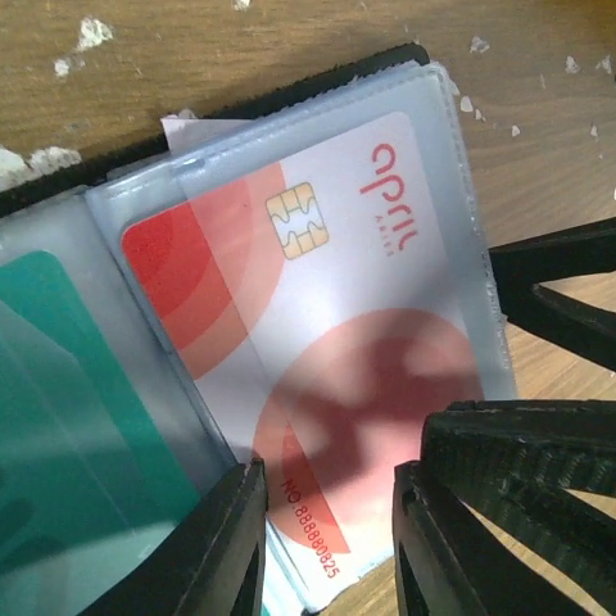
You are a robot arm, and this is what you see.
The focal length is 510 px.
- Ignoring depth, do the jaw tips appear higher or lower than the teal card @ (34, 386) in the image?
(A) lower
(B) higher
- (A) lower
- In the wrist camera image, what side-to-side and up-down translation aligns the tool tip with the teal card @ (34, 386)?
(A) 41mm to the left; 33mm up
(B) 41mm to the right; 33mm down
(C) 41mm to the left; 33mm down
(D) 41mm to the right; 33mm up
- (A) 41mm to the left; 33mm up
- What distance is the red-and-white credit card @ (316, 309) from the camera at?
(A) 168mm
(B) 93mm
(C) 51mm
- (B) 93mm
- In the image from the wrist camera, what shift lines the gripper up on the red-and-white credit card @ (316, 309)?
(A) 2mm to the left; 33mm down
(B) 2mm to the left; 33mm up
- (B) 2mm to the left; 33mm up
